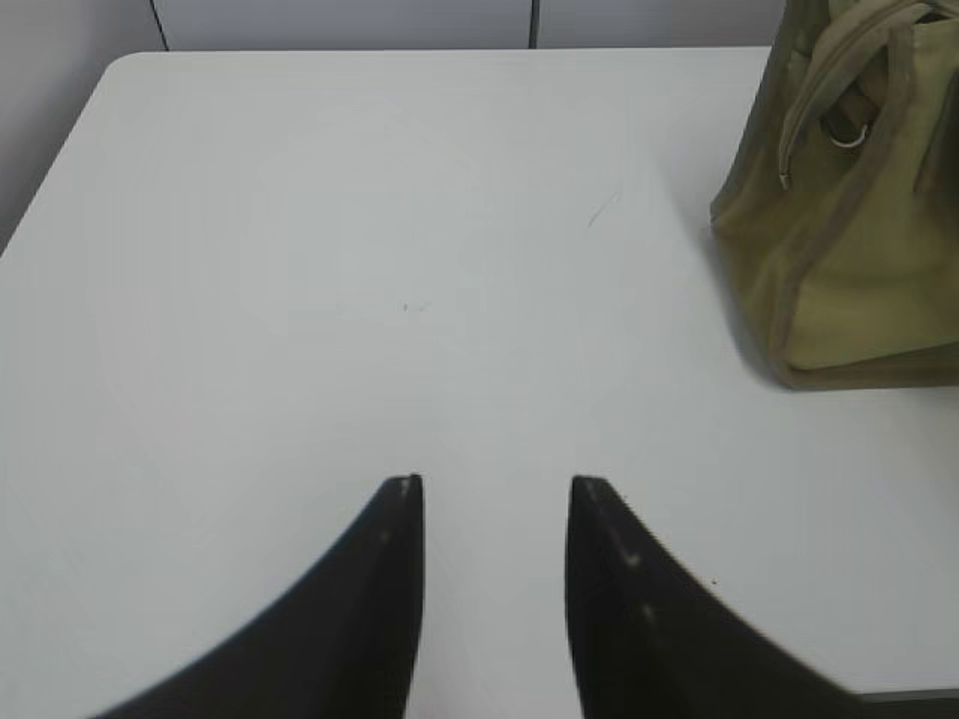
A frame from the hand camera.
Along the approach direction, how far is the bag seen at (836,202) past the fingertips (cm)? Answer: 24.8 centimetres or so.
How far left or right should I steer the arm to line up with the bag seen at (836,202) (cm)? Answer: I'd say 16.4 centimetres right.
